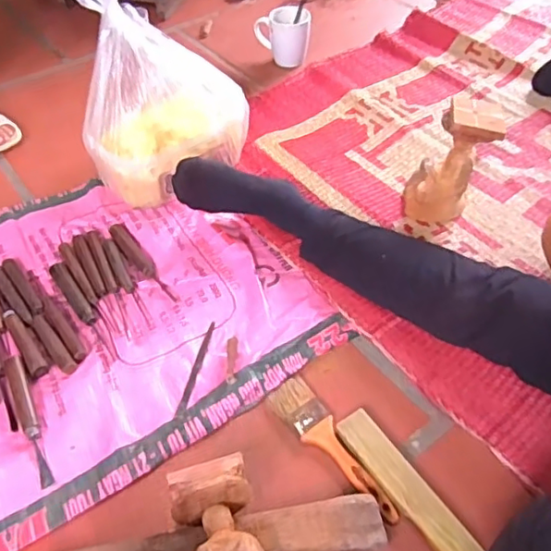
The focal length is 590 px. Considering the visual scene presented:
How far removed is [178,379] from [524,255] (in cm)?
51.6

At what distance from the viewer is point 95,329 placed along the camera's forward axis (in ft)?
2.50

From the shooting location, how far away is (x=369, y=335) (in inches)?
30.16

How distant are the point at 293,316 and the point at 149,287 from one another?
0.20 meters

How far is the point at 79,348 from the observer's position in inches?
29.11

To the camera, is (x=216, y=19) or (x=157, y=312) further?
(x=216, y=19)

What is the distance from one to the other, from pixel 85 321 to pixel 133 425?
0.17m

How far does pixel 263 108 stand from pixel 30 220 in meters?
0.47

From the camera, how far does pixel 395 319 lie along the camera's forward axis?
78.0 centimetres

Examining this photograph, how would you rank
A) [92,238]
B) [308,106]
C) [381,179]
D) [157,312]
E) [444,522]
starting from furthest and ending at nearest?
[308,106], [381,179], [92,238], [157,312], [444,522]

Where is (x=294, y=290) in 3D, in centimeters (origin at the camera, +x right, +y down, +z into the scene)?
(2.4, 1.9, 80.5)

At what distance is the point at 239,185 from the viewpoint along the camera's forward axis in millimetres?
803

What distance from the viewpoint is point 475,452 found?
2.231 feet

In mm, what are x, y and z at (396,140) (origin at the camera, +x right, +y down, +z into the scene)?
(213, -242, 1043)

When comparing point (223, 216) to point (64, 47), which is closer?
point (223, 216)

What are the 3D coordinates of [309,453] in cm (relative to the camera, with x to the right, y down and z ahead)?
(3.5, 19.2, 66.8)

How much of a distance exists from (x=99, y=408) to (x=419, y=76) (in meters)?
0.89

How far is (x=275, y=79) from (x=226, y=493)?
0.85 metres

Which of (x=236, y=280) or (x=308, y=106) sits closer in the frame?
(x=236, y=280)

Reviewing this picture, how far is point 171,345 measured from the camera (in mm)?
755

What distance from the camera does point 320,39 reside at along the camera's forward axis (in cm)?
128.3

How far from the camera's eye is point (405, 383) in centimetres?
73.3

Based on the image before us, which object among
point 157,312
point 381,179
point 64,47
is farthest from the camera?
point 64,47
